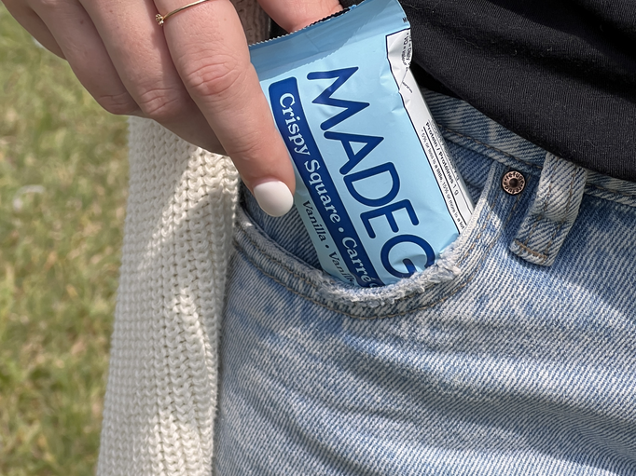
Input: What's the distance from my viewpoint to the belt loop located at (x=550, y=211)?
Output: ~12.8 inches
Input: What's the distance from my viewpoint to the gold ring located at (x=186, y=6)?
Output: ~12.3 inches
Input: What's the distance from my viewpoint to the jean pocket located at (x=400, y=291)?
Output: ~13.2 inches
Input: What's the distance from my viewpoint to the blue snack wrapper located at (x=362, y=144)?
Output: ~13.1 inches
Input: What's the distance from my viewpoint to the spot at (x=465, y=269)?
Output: ~13.1 inches
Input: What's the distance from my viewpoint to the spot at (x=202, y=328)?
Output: ~14.7 inches
